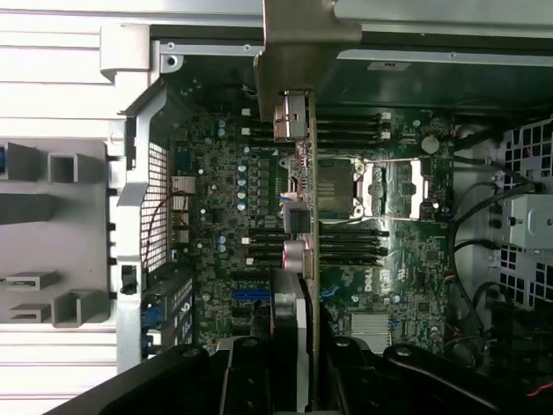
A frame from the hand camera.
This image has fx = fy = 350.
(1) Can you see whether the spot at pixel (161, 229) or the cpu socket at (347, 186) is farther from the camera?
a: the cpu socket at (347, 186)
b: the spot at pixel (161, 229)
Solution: a
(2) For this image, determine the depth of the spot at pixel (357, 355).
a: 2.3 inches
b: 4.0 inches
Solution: b
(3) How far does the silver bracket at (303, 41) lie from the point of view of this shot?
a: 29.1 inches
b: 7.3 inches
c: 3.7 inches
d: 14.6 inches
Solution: c
